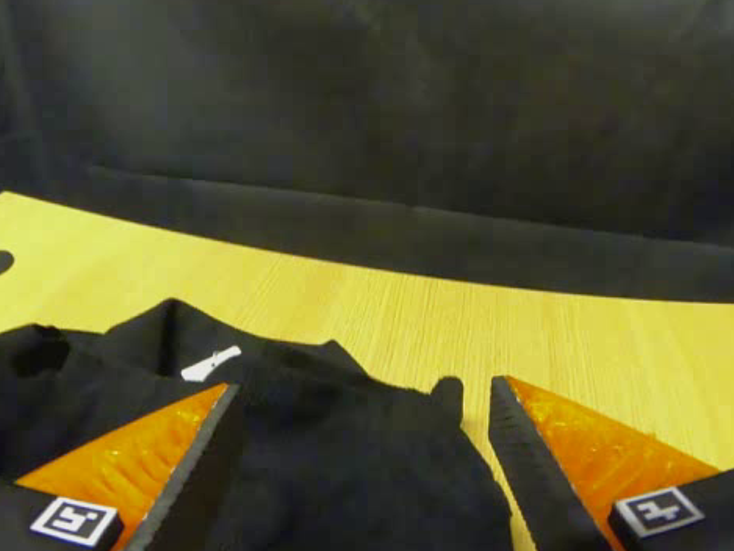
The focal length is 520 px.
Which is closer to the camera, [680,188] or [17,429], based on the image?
[17,429]

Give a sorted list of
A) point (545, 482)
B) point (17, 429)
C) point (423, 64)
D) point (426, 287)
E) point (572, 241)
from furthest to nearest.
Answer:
point (572, 241), point (423, 64), point (426, 287), point (17, 429), point (545, 482)

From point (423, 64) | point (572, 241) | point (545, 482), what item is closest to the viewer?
point (545, 482)

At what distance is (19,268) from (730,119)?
74.9 centimetres

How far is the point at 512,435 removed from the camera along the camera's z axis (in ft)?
0.416

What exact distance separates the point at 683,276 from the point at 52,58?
906mm

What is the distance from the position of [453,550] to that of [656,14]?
20.88 inches

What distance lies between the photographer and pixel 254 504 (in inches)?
9.06

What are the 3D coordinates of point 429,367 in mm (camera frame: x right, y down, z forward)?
(42, 69, 338)

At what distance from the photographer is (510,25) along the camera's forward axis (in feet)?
1.434

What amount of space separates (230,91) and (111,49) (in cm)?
18.7

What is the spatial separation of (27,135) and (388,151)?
565 mm

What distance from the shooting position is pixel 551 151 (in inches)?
20.04

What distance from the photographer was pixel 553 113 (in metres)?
0.483

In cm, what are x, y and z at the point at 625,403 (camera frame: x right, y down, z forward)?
(16.8, 9.9, 30.0)

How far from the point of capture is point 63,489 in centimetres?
8.7

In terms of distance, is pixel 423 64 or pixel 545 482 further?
pixel 423 64

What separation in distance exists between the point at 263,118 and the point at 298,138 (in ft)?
0.161

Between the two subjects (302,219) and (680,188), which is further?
(302,219)

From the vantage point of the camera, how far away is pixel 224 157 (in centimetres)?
59.6

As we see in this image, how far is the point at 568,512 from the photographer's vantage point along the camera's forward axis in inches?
3.36

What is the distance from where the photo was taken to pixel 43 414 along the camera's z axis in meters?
0.261

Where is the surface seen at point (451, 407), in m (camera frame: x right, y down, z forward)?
(0.050, 0.090, 0.299)
